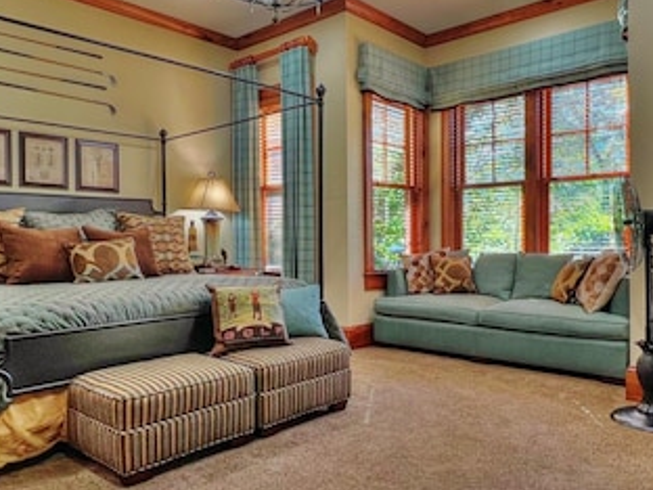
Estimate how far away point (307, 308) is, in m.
3.311
